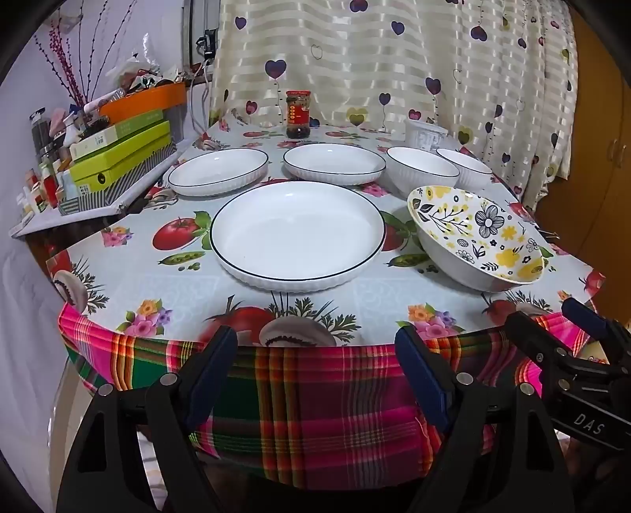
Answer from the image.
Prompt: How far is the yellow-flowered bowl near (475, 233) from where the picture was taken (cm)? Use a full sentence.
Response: In camera coordinates, the yellow-flowered bowl near (475, 233) has a depth of 27.0 cm.

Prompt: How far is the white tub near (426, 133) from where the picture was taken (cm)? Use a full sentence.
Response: In camera coordinates, the white tub near (426, 133) has a depth of 46.7 cm.

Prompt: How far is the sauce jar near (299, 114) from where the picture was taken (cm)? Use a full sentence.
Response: In camera coordinates, the sauce jar near (299, 114) has a depth of 53.8 cm.

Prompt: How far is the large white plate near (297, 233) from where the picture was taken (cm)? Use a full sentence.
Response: In camera coordinates, the large white plate near (297, 233) has a depth of 26.3 cm.

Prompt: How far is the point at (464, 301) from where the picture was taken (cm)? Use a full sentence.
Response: In camera coordinates, the point at (464, 301) has a depth of 19.9 cm.

